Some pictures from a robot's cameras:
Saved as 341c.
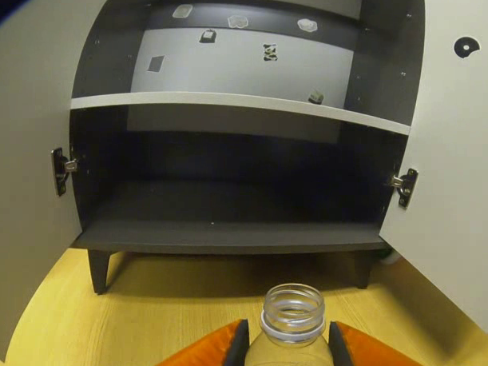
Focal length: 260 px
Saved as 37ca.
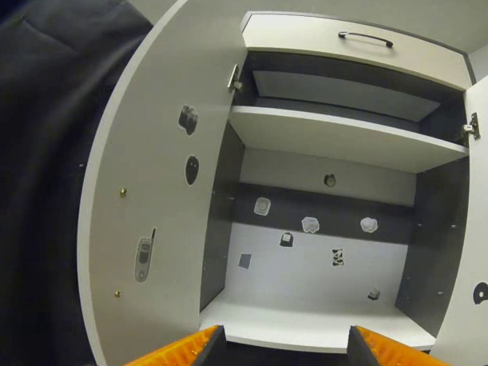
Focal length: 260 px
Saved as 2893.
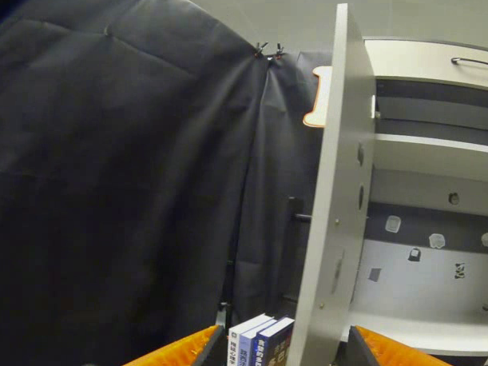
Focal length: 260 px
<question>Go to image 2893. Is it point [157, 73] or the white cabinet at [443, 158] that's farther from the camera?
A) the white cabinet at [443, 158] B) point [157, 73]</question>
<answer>B</answer>
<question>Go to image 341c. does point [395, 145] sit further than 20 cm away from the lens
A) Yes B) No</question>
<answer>A</answer>
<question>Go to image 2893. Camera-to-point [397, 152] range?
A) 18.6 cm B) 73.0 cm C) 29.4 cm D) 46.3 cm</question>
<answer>D</answer>
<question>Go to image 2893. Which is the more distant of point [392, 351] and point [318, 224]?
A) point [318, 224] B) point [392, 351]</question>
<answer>A</answer>
